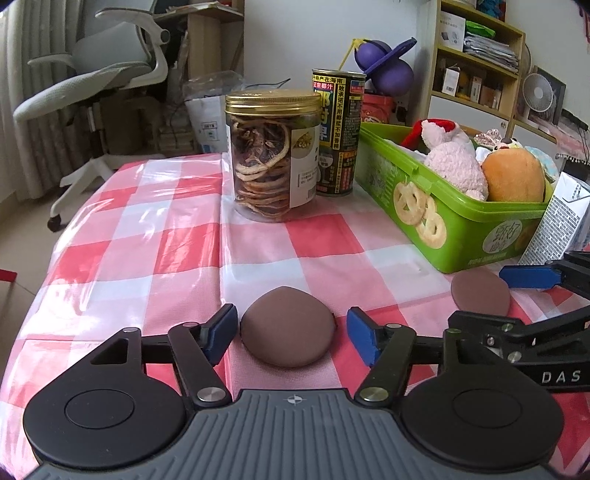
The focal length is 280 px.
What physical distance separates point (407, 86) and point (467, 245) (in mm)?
956

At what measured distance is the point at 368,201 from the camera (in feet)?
0.92

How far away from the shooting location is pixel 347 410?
0.182ft

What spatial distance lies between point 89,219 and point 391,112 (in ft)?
3.57

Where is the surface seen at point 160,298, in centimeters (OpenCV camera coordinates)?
(-8.9, 3.3, 16.8)

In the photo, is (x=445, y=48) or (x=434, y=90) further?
(x=434, y=90)

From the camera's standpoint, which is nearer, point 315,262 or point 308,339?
point 308,339

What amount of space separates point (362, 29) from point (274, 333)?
128.0cm

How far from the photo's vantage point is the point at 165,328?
0.15 meters

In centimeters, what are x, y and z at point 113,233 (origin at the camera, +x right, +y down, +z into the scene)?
(-17.3, -1.5, 22.4)

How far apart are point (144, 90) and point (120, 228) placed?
122.3 centimetres

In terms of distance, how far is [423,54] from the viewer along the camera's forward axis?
0.80 m

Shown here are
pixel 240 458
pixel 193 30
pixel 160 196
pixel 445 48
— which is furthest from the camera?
pixel 193 30

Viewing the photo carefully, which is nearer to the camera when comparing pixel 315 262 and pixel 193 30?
pixel 315 262

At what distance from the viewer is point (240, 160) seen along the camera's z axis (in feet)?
0.72

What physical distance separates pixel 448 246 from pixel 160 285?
0.21 meters

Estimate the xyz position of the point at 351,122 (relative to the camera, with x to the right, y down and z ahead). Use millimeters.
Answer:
(55, -121, 240)

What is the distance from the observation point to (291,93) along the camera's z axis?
0.20 metres

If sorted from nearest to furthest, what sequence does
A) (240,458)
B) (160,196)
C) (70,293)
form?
(240,458)
(70,293)
(160,196)

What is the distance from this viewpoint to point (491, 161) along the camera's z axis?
7.74 inches

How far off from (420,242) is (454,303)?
0.204 ft

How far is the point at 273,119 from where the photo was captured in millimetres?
191

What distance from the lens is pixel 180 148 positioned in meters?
1.10
